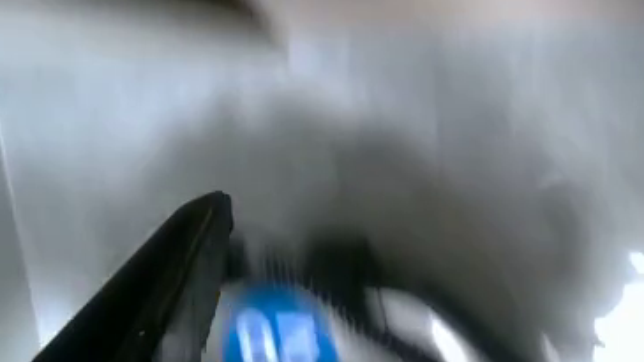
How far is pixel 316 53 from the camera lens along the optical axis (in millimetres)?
621

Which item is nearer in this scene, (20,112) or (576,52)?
(576,52)

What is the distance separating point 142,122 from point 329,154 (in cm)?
22.3

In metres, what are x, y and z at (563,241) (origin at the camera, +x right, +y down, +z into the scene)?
(0.260, 0.064, 0.590)

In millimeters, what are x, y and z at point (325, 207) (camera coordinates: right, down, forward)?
(6, 30, 665)

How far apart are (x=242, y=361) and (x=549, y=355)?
371 mm

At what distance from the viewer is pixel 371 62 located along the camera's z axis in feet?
1.98

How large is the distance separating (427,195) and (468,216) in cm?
5.0

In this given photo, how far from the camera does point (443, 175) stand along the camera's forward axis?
61.4cm

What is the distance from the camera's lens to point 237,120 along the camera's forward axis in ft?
2.21

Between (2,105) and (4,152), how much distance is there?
5.8 cm

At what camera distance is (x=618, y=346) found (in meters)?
0.60

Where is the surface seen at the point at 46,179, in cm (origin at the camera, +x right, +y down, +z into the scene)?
(-32.9, 0.0, 76.3)

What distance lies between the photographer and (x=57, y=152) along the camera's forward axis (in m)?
0.75

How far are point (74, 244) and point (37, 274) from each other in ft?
0.25

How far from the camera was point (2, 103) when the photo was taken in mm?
760

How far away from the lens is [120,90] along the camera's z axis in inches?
27.81

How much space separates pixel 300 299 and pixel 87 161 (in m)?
0.41

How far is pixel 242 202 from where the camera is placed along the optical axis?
2.287 ft
